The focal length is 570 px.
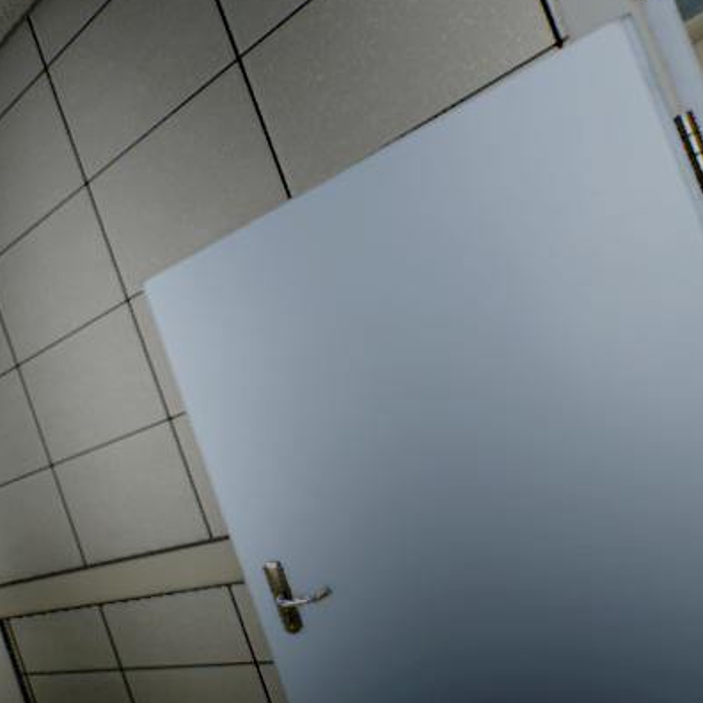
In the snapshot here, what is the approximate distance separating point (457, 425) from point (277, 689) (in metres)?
1.33

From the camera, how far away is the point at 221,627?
214 cm

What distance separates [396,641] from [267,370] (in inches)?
33.6

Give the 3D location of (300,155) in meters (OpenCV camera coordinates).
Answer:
(-0.16, -0.59, 1.75)

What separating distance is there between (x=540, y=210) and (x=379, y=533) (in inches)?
36.6

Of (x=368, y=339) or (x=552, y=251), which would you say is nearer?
(x=552, y=251)

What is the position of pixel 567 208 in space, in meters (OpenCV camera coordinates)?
(0.48, -0.32, 1.34)

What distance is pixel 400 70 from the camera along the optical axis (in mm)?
1585

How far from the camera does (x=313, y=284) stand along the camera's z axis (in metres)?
1.58

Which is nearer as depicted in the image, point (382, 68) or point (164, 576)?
point (382, 68)

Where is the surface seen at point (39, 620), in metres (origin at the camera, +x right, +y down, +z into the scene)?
(-1.57, 1.36, 2.69)

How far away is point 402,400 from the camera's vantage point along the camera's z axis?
152cm

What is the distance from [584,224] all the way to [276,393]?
907 mm

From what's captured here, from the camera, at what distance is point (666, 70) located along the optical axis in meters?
1.31

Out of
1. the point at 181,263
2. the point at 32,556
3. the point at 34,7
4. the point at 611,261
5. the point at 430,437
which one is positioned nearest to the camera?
the point at 611,261

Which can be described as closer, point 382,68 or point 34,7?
point 382,68

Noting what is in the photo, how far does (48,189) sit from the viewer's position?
2269 mm

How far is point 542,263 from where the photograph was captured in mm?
1365

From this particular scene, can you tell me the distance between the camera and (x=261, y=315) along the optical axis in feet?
5.41

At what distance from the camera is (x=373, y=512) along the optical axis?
1.57 metres

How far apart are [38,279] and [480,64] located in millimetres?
1939

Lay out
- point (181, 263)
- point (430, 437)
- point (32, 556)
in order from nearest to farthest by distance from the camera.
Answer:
point (430, 437) → point (181, 263) → point (32, 556)

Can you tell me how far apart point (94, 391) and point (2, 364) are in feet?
2.11
